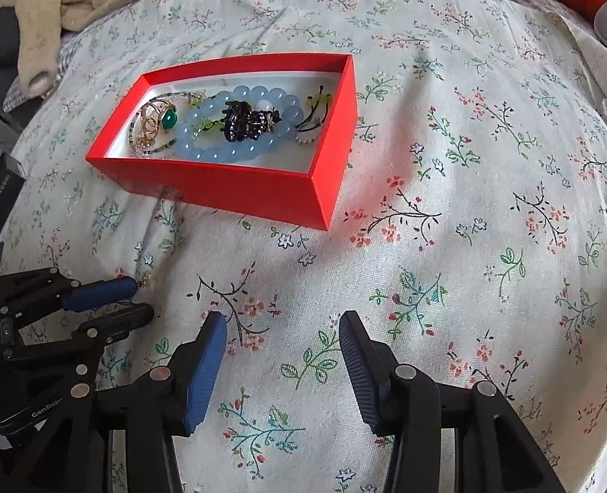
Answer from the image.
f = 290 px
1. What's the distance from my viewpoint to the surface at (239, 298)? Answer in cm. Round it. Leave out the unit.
16
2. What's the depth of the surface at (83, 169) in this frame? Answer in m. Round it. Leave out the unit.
0.22
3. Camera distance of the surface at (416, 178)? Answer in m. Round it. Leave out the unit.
0.17
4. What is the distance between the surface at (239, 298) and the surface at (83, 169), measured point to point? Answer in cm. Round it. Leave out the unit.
23
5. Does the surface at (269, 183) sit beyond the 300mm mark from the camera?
no
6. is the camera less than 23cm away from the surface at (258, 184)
yes
